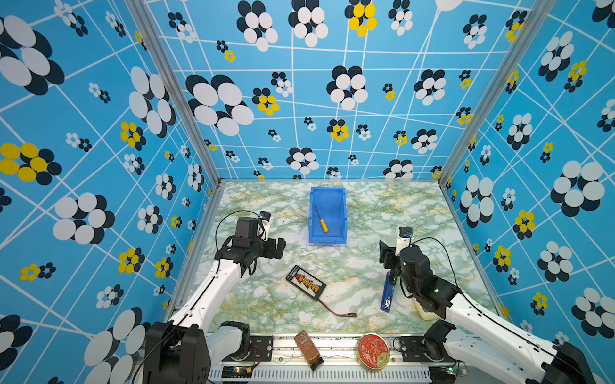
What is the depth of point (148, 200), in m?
0.78
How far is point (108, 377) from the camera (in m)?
0.64
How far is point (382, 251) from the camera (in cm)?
73.2
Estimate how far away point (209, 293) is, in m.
0.48
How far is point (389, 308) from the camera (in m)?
0.82
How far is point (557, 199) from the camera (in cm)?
67.7
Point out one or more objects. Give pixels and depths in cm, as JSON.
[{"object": "yellow handled screwdriver", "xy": [323, 225], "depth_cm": 103.9}, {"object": "blue plastic bin", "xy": [329, 225], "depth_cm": 106.9}, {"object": "brown rectangular box", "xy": [306, 345], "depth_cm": 71.8}]
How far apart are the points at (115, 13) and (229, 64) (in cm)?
31.0
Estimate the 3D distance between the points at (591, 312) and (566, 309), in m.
0.07
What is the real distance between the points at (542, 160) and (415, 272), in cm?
54.0
